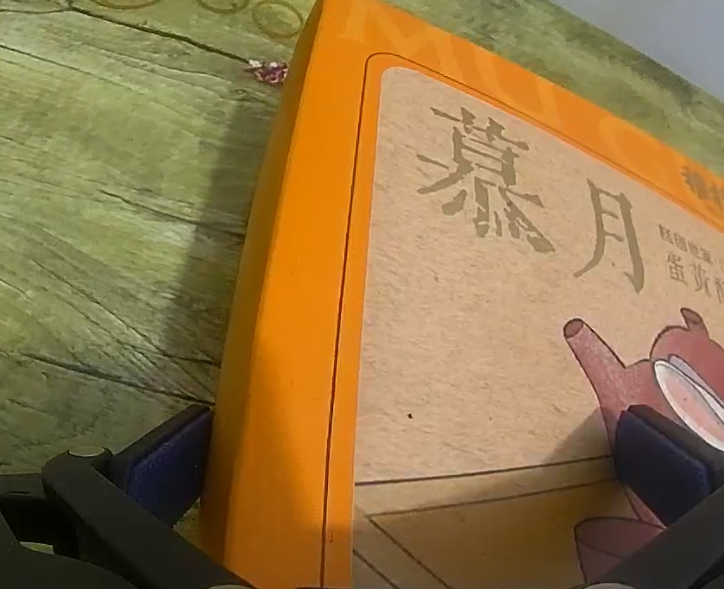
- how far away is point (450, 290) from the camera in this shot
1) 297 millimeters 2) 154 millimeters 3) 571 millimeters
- 2
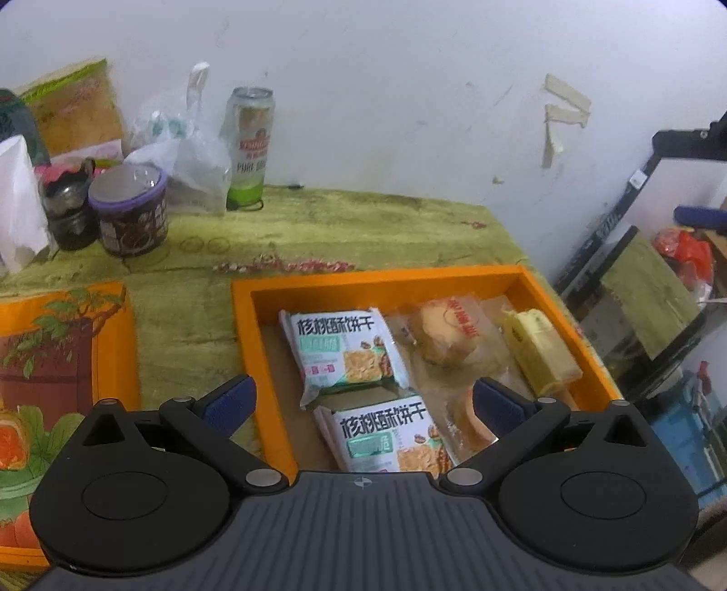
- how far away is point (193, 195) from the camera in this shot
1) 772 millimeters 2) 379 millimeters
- 2
